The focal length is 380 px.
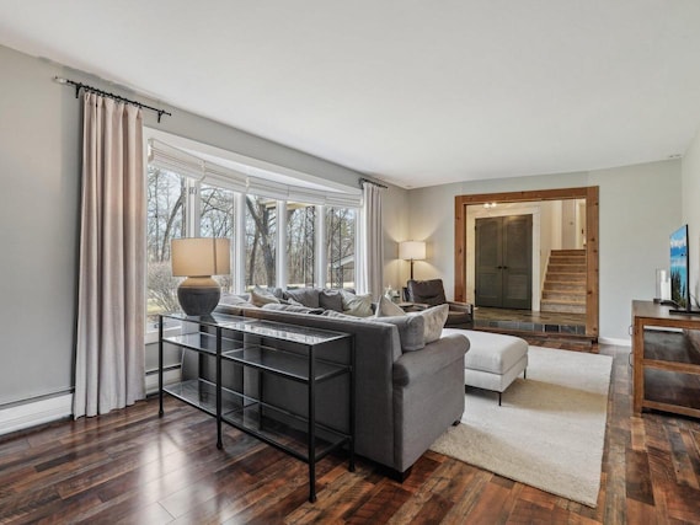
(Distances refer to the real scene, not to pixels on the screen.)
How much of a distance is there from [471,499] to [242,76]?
9.79 ft

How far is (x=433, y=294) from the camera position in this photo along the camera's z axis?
5.78 metres

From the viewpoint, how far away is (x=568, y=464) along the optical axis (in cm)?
213

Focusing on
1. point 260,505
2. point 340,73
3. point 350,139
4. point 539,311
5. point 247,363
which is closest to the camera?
point 260,505

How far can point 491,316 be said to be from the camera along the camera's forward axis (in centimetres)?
700

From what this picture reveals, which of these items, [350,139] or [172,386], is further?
[350,139]

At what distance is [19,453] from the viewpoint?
2.21 m

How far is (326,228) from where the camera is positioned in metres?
5.44

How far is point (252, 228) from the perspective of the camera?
442cm

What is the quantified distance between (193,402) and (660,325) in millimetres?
3353

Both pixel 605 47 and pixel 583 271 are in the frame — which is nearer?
pixel 605 47

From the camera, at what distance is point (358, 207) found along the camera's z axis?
5655mm

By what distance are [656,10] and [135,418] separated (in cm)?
404

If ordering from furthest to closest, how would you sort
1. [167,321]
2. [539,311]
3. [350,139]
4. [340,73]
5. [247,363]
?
[539,311], [350,139], [167,321], [340,73], [247,363]

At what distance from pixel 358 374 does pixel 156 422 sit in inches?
62.7

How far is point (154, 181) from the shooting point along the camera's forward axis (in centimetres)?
344

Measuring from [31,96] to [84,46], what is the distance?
0.55m

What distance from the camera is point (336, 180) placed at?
5224 millimetres

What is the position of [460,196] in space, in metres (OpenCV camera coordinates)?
(1.85, -1.11, 6.38)

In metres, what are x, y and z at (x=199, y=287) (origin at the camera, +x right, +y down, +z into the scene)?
(-1.09, 0.18, 2.74)

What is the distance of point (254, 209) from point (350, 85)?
205 cm

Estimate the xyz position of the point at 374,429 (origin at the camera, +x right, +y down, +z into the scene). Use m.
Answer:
(0.13, 0.89, 2.03)

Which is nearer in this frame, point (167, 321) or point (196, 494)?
point (196, 494)
